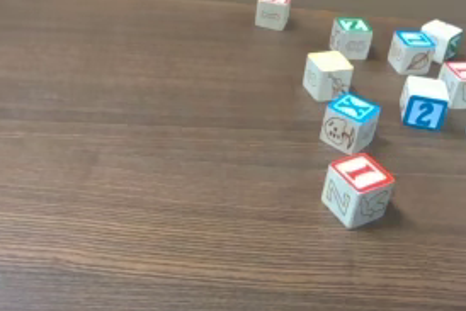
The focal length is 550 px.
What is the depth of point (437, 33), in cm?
53.0
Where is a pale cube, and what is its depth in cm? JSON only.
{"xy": [359, 186], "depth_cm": 32.7}
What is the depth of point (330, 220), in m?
0.344
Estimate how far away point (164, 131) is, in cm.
40.5
